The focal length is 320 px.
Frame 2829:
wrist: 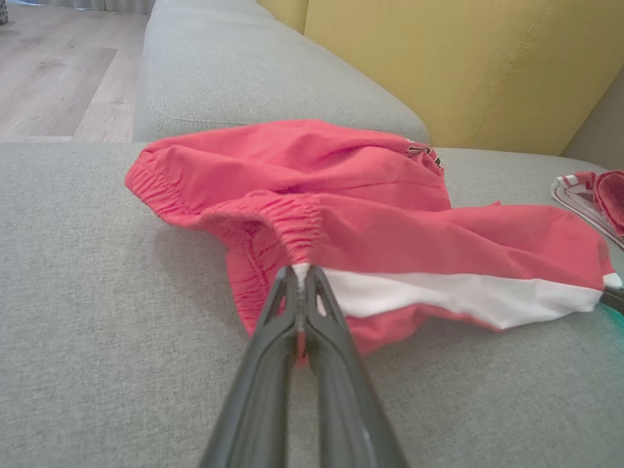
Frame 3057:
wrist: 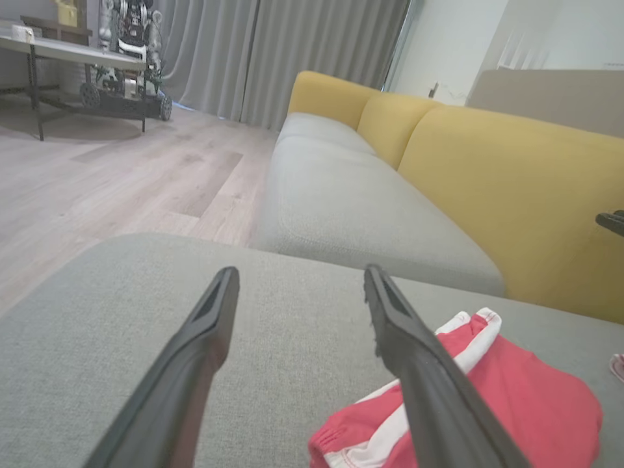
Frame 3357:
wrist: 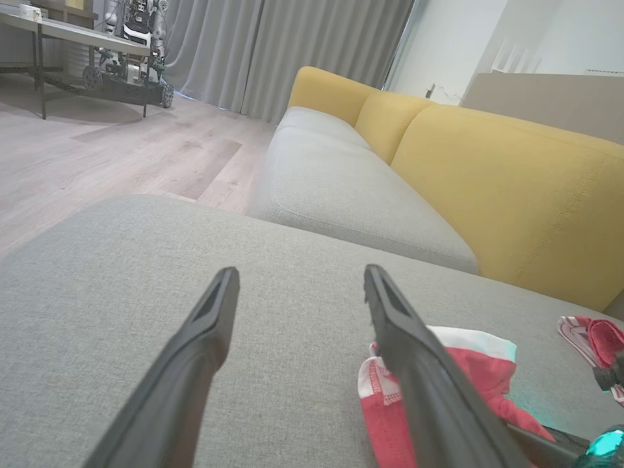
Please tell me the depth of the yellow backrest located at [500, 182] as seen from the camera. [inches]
34.1 inches from the camera.
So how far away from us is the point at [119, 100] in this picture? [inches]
Roughly 86.9 inches.
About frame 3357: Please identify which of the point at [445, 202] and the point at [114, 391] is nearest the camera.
That would be the point at [114, 391].
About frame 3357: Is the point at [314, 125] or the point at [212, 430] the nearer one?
Should be the point at [212, 430].
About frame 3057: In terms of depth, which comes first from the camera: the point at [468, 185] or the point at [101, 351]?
Closer: the point at [101, 351]
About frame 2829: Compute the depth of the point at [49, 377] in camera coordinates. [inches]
Its depth is about 5.1 inches.
